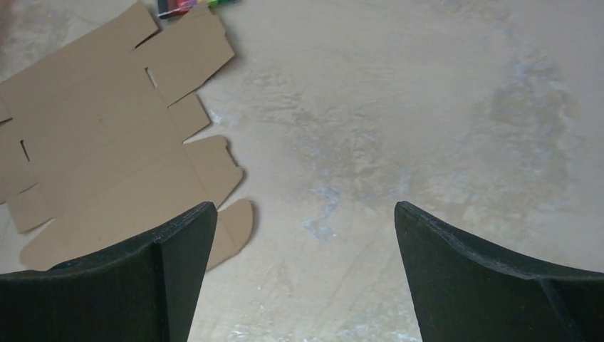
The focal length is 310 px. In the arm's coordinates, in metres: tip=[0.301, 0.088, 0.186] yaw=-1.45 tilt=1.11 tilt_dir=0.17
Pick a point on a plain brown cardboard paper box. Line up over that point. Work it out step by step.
Plain brown cardboard paper box: pixel (101, 171)
Going straight down, the gripper lands at: (323, 226)
Error right in the image ≈ -0.257 m
Error up in the image ≈ 0.062 m
Image right, in the arm's axes = (cos(yaw), sin(yaw)) = (cos(-1.45), sin(-1.45)) = (0.121, -0.993)
Image up, in the arm's axes = (-sin(yaw), cos(yaw)) = (0.993, 0.121)
Move = error right * image right + error up * image up = -0.257 * (0.121, -0.993) + 0.062 * (0.993, 0.121) = (0.030, 0.263) m
Target = tip + move = (0.301, 0.088) + (0.030, 0.263) = (0.331, 0.351) m
Distance to move = sqrt(0.030^2 + 0.263^2) = 0.265 m
Lined up to begin with (within 0.02 m)? 0.265 >= 0.02, so no
